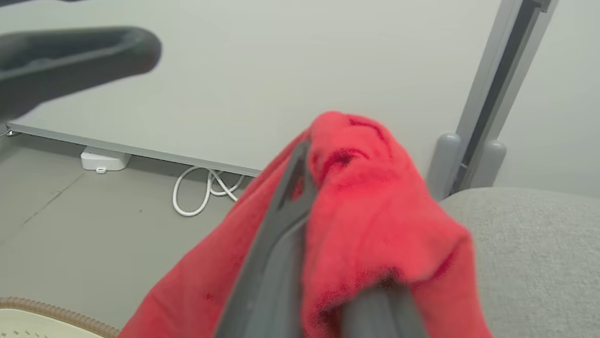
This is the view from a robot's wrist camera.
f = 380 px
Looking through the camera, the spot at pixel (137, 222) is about 761 mm away.
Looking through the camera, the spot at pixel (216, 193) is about 834 mm away.
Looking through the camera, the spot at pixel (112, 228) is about 745 mm away.
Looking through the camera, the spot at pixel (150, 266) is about 683 mm away.
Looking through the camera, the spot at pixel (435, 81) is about 599 mm away.
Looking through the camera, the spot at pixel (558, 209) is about 347 mm away.
